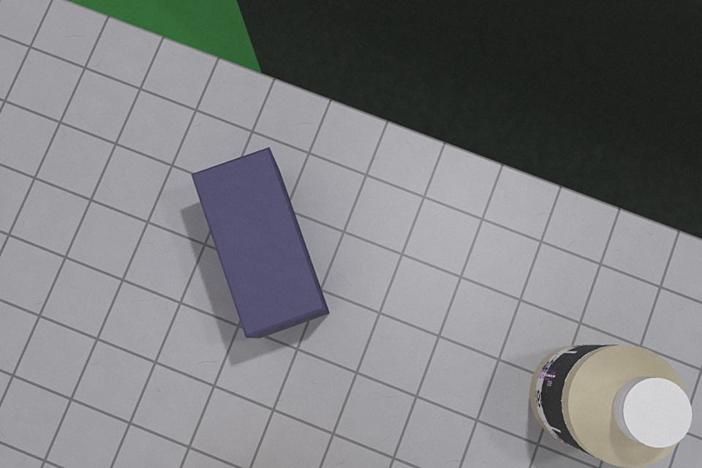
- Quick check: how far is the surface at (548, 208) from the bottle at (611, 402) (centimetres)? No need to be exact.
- Approximately 15cm
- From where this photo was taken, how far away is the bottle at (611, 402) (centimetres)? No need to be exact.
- Approximately 36cm
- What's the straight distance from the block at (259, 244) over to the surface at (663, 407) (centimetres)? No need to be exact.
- Approximately 21cm
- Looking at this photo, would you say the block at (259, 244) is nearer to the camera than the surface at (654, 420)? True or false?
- False
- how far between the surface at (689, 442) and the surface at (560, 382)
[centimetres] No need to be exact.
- Approximately 12cm
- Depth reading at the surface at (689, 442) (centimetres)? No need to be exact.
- Approximately 45cm
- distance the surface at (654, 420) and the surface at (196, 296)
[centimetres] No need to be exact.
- Approximately 26cm
